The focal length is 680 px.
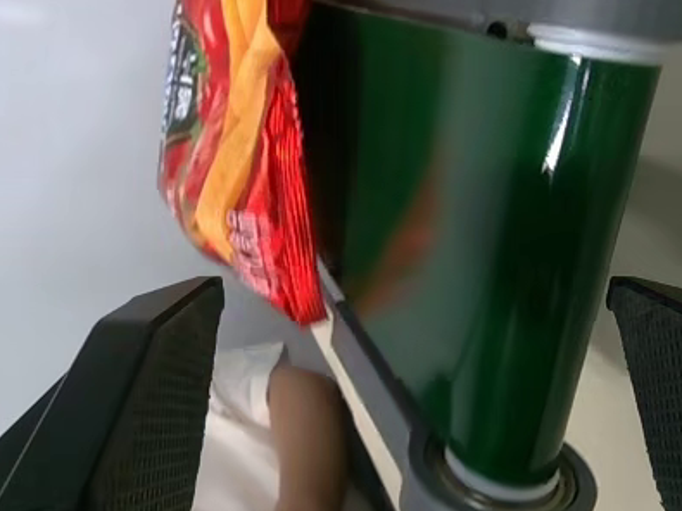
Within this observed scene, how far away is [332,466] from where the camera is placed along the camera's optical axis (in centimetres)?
64.2

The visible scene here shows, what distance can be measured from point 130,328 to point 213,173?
0.152 meters

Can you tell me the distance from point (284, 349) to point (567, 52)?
0.761m

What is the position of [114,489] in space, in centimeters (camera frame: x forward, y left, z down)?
(6.4, 2.1, 2.2)

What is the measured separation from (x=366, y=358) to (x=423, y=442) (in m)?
0.038

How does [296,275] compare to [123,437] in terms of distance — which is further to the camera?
[296,275]

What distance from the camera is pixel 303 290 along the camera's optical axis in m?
0.209

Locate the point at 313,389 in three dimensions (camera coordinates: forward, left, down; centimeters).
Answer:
(73.6, 2.9, 14.3)

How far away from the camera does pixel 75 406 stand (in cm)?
6.7

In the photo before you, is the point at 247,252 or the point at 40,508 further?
the point at 247,252

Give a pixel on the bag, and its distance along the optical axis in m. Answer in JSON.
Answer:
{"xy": [233, 83], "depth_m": 0.212}

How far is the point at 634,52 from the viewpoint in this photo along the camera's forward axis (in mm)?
88

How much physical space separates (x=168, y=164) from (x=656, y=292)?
0.765 feet

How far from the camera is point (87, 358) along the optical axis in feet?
0.241

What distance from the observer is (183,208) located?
0.253m

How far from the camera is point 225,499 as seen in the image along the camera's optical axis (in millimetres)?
637

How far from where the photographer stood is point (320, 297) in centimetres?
21.3
